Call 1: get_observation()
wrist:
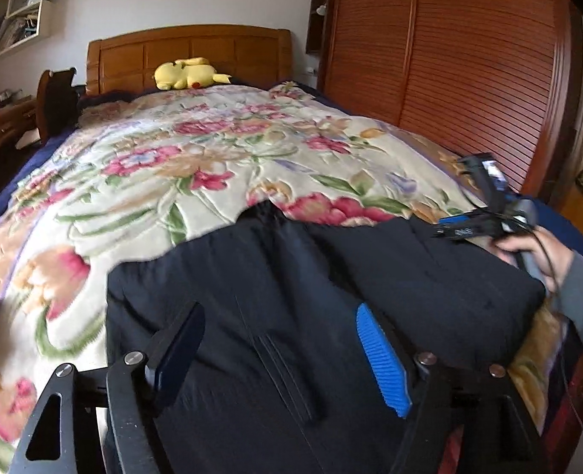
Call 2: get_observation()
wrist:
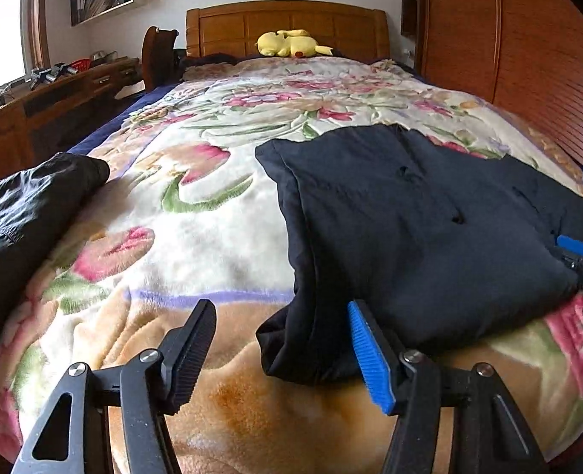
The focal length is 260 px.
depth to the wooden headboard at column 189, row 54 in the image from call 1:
125.3 cm
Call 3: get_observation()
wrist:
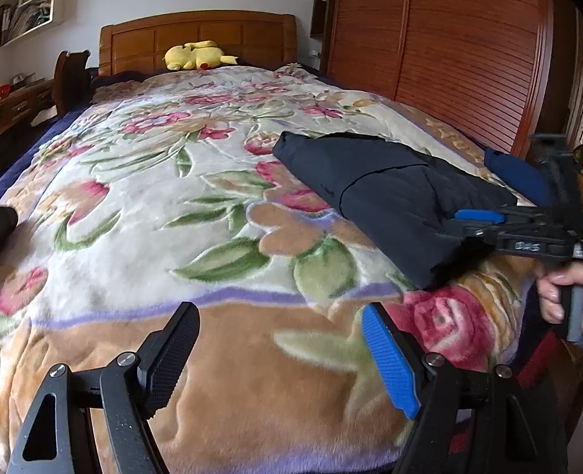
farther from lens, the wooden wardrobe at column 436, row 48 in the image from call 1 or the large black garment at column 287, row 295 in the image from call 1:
the wooden wardrobe
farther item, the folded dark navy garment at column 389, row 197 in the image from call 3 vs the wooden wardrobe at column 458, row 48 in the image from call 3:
the wooden wardrobe
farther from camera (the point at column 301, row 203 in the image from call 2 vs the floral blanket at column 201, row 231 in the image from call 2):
the floral blanket at column 201, row 231 in the image from call 2
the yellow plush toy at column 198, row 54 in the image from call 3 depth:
120.6 cm
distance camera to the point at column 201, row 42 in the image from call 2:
130.2 cm
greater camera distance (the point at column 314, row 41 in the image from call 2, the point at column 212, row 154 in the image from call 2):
the point at column 314, row 41 in the image from call 2
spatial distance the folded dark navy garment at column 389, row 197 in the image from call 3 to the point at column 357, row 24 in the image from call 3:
141.1 cm
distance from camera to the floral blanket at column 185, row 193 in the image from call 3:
33.3 cm
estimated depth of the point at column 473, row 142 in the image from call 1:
71.5 cm
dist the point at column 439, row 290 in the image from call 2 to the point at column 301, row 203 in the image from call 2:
10.0 cm
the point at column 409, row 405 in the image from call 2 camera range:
5.4 cm
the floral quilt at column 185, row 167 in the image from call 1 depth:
51.3 cm
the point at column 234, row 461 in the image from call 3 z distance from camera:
10.1 cm
